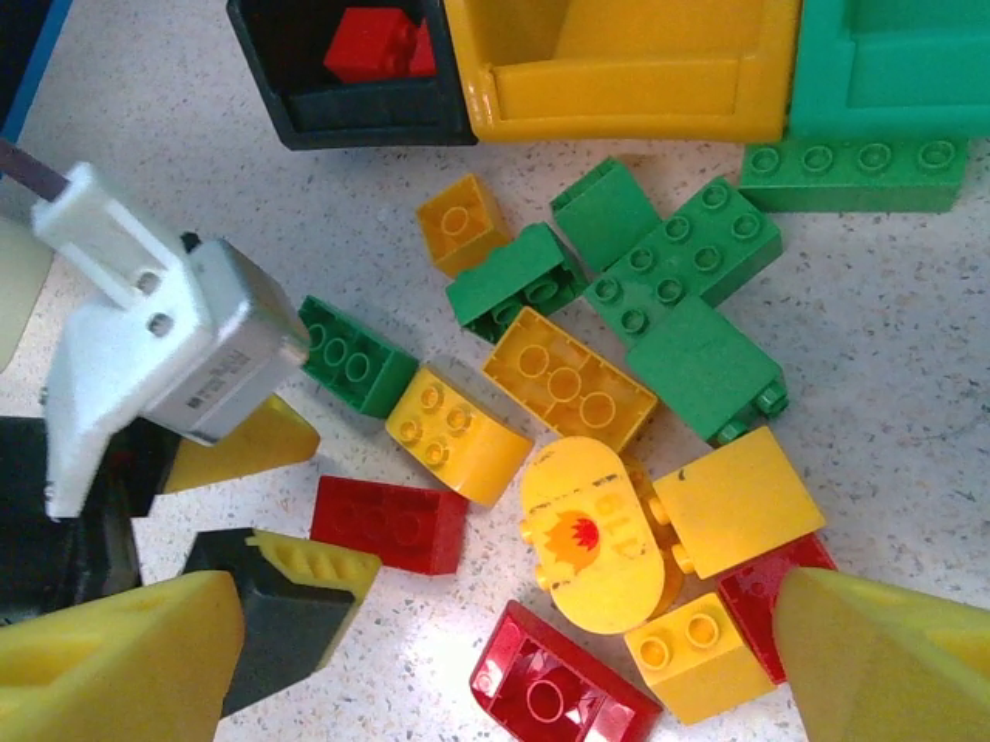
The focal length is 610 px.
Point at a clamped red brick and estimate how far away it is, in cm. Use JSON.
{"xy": [410, 526], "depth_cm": 23.8}
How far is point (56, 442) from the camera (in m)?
0.153
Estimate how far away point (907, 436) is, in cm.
18.6
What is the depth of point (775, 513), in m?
0.170
